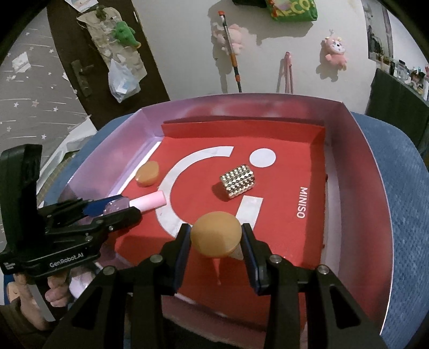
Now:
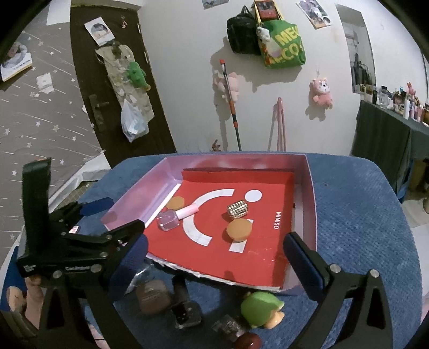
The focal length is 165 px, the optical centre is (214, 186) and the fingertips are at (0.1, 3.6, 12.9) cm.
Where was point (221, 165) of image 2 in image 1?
[216, 113]
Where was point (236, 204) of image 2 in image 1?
[235, 171]
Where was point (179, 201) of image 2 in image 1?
[152, 168]
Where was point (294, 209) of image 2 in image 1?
[327, 184]
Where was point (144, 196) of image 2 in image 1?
[118, 161]
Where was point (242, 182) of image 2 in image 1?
[245, 136]
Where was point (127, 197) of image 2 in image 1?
[87, 166]
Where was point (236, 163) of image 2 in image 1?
[237, 109]
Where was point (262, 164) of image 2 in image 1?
[275, 112]
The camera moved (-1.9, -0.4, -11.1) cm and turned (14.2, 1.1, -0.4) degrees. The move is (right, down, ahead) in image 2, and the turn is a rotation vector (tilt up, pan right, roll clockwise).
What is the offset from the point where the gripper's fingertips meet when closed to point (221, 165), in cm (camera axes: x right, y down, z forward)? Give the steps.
Same point in image 1: (216, 113)
Lens distortion: small
Corrected for the turn = (216, 113) rotated by (-14.2, -1.1, 0.4) degrees = (213, 158)
Disparity in x = 213 - 221 = -8 px, too small to triangulate
Depth ≈ 34.5 cm
Right of the camera = (x - centre x) * depth / focal length = (221 - 214) * 34.5 / 165 = 1.5 cm
Down from the camera = (y - centre y) * depth / focal length = (165 - 186) * 34.5 / 165 = -4.4 cm
From the fingertips = (right, down, depth) - fingertips = (1.5, -4.4, 34.5) - (0.1, 3.6, 12.9) = (1.4, -8.0, 21.6) cm
Between the fingers? no
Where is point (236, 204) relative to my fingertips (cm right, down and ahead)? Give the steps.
Same point in image 1: (235, 171)
Lens distortion: small
Corrected for the turn = (235, 171) rotated by (-14.2, -1.1, 0.4) degrees = (232, 212)
Disparity in y = 212 - 204 = 8 px, too small to triangulate
Depth ≈ 26.8 cm
Right of the camera = (x - centre x) * depth / focal length = (236 - 214) * 26.8 / 165 = 3.6 cm
Down from the camera = (y - centre y) * depth / focal length = (204 - 186) * 26.8 / 165 = 2.9 cm
From the fingertips = (right, down, depth) - fingertips = (3.6, 2.9, 26.8) - (0.1, 3.6, 12.9) = (3.5, -0.7, 13.9) cm
Between the fingers? no
